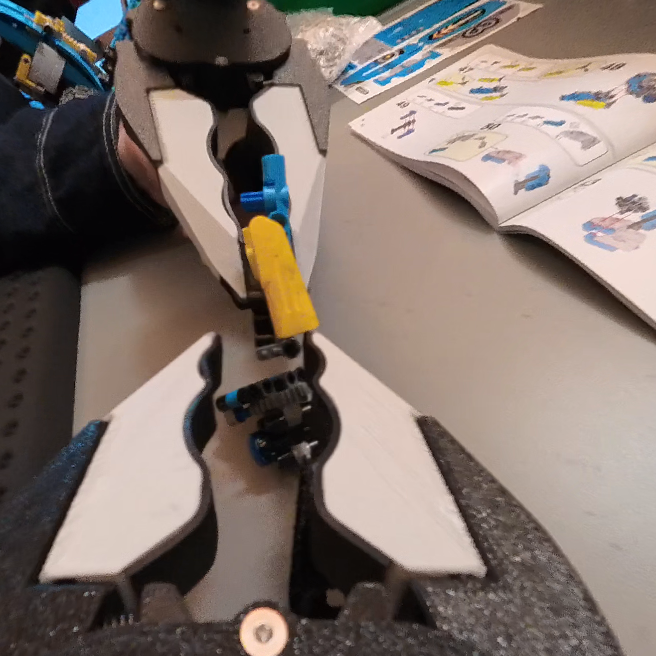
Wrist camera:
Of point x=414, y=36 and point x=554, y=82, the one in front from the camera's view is point x=554, y=82.
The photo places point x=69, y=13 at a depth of 227.4 cm.
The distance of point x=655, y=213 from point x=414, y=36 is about 33.3 cm.
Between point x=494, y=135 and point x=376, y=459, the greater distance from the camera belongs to point x=494, y=135.
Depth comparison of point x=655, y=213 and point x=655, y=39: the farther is point x=655, y=39.
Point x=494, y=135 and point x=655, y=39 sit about 14.9 cm from each other.
